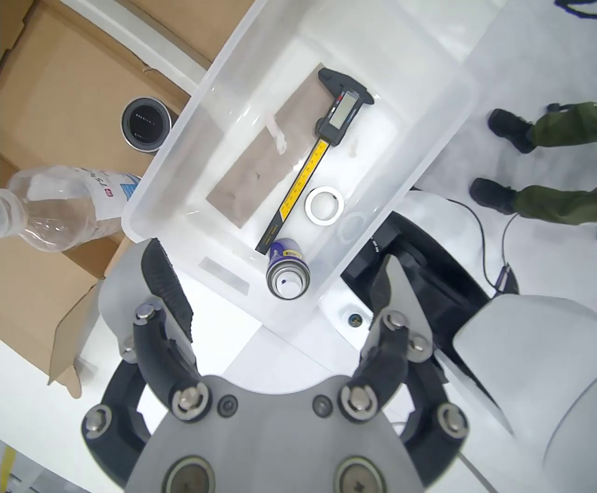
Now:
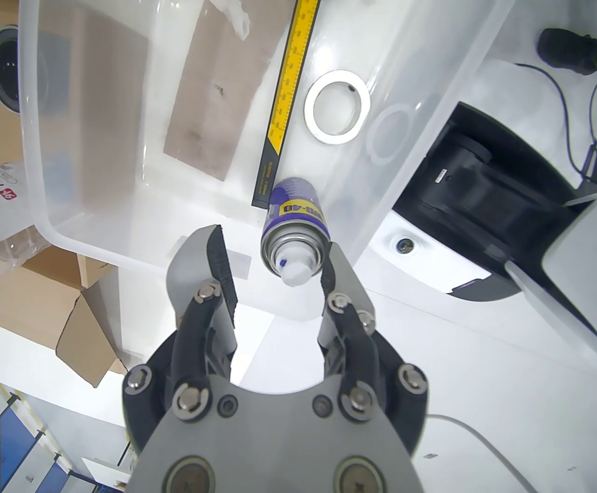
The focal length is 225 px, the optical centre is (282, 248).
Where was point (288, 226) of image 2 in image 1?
[289, 262]
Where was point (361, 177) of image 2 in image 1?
[331, 249]
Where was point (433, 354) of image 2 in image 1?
hidden
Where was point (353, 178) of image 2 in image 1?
[326, 248]
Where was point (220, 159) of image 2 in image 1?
[242, 214]
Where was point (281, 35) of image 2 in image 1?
[302, 159]
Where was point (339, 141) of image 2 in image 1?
[322, 223]
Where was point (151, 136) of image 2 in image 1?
[201, 186]
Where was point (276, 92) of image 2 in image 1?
[291, 187]
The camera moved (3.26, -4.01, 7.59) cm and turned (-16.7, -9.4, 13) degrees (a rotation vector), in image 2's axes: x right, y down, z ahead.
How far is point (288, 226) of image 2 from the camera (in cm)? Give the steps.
In image 1: (289, 262)
Lens distortion: small
With the camera's turn undone = (289, 262) rotated by (16.7, 9.4, -13) degrees = (323, 189)
Parallax in y = 189 − 226 = -37 px
Pixels from centre = 189 − 248 = -59 px
Depth = (focal length × move down − pixels from centre × move ahead) ÷ parallax = (225 × (-4.01) − (-59) × 7.59) ÷ (-37) = (-902.25 − (-447.81)) ÷ (-37) = -454.44 ÷ (-37) = 12.3 cm
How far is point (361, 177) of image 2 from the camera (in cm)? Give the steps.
In image 1: (331, 249)
Lens distortion: small
With the camera's turn undone = (331, 249) rotated by (16.7, 9.4, -13) degrees = (366, 163)
Parallax in y = 163 − 177 = -14 px
Pixels from centre = 163 − 248 = -85 px
Depth = (focal length × move down − pixels from centre × move ahead) ÷ parallax = (225 × (-4.01) − (-85) × 7.59) ÷ (-14) = (-902.25 − (-645.15)) ÷ (-14) = -257.1 ÷ (-14) = 18.4 cm
